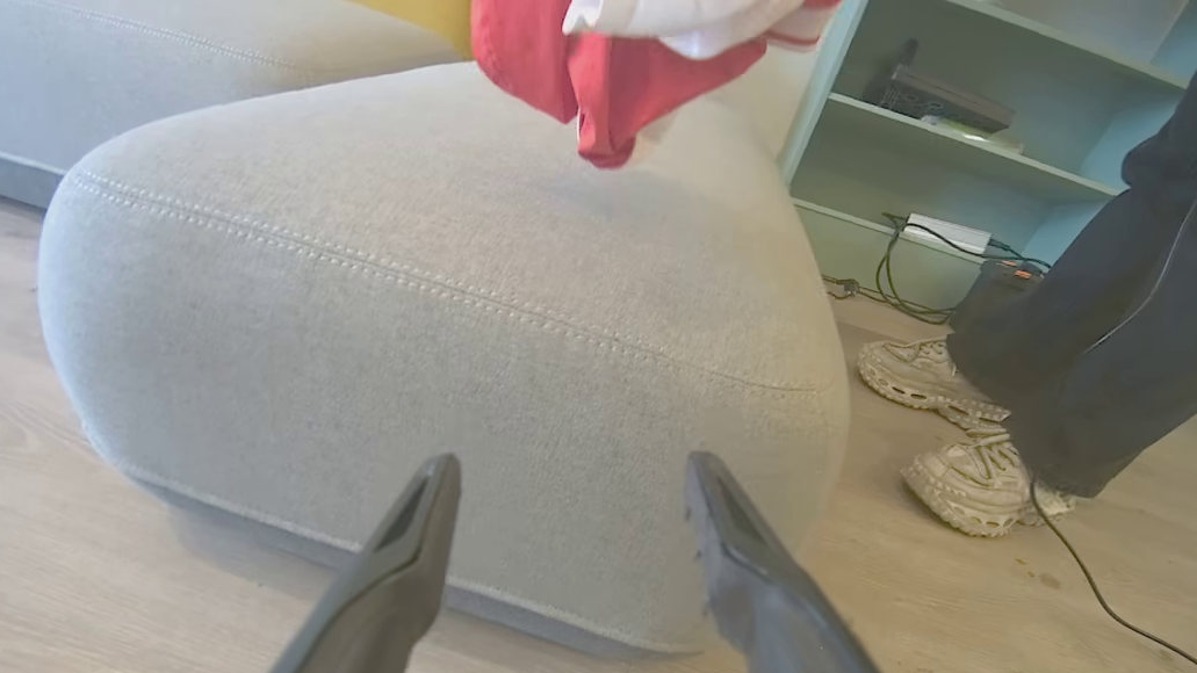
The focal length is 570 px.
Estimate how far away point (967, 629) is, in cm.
68.0
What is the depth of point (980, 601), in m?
0.725
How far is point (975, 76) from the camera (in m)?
1.397
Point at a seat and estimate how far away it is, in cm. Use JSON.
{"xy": [406, 348], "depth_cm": 33.0}
